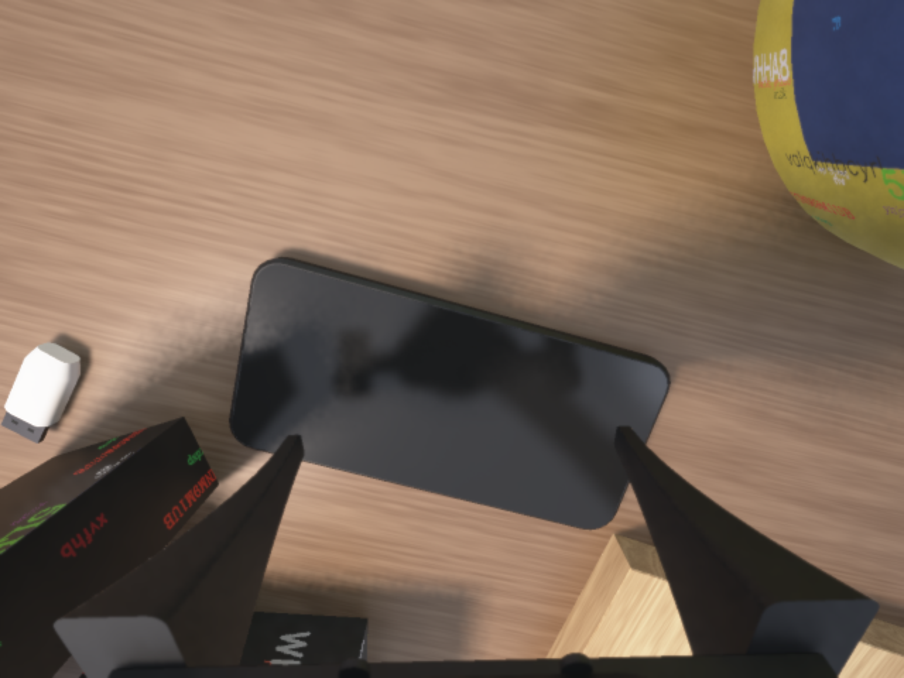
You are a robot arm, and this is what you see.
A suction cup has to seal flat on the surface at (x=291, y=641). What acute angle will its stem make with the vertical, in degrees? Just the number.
90
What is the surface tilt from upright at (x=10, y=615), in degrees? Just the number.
0
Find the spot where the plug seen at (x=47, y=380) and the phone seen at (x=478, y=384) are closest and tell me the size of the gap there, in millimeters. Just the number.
57
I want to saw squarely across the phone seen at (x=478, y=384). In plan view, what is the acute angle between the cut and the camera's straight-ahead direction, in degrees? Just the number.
15
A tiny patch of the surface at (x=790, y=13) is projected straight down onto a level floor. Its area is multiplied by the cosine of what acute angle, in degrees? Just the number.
76
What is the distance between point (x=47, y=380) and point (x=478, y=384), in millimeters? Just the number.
152
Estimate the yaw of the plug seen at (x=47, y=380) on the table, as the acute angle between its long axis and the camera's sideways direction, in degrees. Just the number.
57
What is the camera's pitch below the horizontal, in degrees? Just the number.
75
